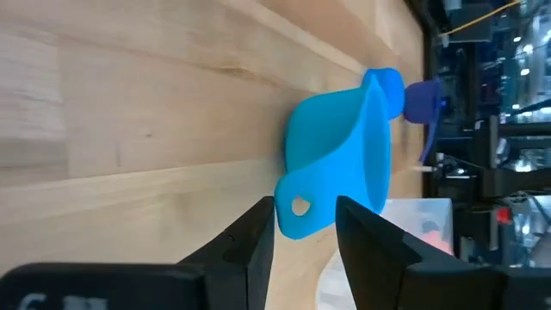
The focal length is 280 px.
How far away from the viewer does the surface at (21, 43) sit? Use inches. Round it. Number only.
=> 3
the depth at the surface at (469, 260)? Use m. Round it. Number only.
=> 1.06
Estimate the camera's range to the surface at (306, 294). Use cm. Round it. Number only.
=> 22
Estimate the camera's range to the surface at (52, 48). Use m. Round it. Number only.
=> 0.08
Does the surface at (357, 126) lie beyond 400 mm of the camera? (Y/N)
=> N.
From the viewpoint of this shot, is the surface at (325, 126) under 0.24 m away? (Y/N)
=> Y.
